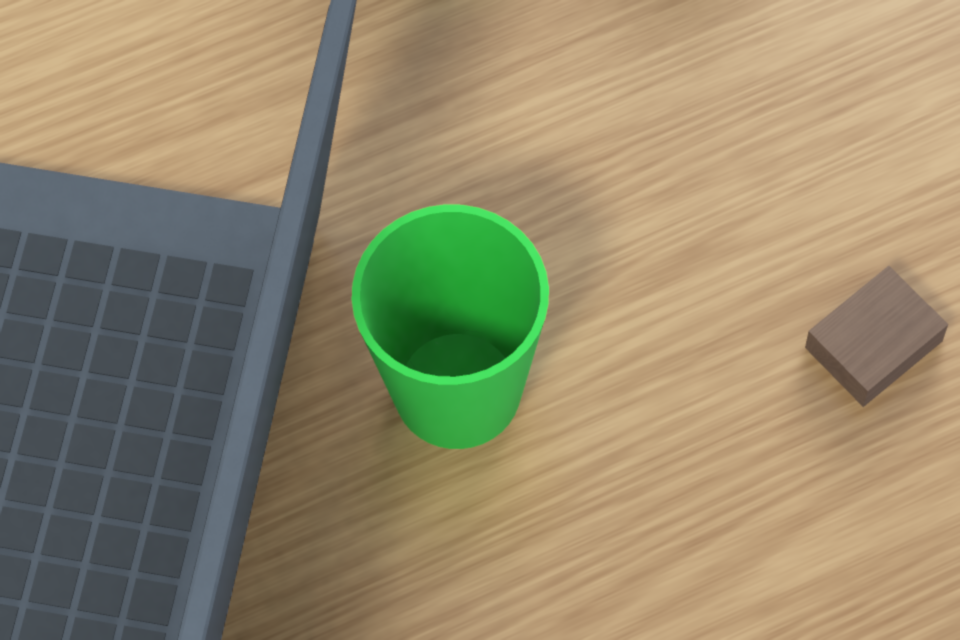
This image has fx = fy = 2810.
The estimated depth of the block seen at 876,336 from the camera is 1091 mm.
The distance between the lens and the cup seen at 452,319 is 1099 mm.
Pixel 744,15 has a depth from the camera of 1168 mm.
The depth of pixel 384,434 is 1097 mm.
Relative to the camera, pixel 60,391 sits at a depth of 1093 mm.
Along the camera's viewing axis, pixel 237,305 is 1107 mm out.
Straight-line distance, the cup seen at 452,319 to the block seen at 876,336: 165 mm.
